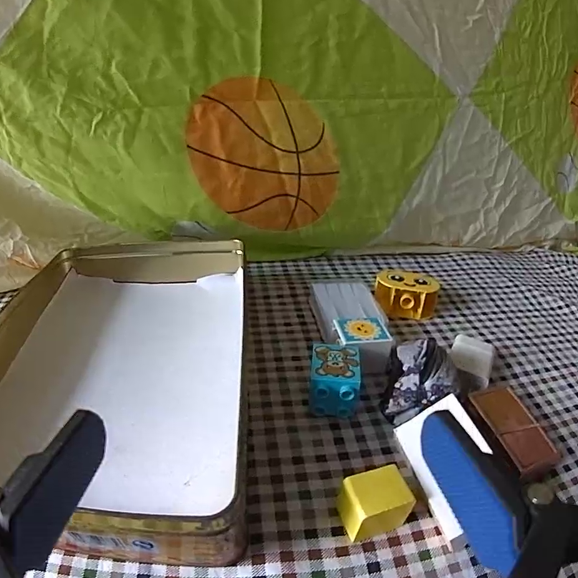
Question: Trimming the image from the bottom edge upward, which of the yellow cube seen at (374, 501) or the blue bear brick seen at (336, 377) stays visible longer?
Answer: the blue bear brick

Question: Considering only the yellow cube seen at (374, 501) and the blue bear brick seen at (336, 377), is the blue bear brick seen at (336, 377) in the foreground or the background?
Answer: the background

